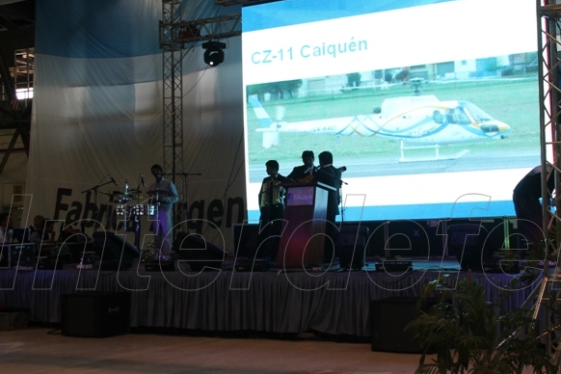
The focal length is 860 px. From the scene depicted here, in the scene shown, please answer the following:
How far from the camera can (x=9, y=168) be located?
68.8ft

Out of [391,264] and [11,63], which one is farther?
[11,63]

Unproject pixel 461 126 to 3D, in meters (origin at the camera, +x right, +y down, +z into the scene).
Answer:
(2.28, -0.76, 10.64)

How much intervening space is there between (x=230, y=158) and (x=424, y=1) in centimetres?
431

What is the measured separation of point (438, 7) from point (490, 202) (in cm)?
261

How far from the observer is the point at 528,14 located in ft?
32.9

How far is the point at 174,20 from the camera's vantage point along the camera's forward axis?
46.3ft

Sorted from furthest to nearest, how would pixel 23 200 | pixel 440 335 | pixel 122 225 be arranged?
pixel 23 200 > pixel 122 225 > pixel 440 335

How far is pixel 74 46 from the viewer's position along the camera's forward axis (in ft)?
49.8

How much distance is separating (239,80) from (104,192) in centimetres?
288

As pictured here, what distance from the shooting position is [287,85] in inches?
475

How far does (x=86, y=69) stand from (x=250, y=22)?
3982mm

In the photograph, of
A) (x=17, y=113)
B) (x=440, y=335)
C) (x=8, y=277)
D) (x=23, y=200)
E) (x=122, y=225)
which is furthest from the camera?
(x=17, y=113)

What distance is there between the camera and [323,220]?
9.06 m

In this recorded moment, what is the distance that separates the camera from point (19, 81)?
22.4 meters

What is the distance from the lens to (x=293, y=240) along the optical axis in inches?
343

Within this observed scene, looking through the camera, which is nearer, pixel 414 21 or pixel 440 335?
pixel 440 335

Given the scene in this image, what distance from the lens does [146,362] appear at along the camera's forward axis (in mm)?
7462

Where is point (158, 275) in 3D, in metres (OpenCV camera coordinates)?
(-1.26, 0.91, 9.16)

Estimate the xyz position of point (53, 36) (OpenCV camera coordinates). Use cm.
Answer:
(-393, -263, 1521)

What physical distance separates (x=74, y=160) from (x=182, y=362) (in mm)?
8357

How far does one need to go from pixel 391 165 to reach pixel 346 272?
3426 millimetres

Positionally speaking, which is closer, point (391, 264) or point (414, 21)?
point (391, 264)
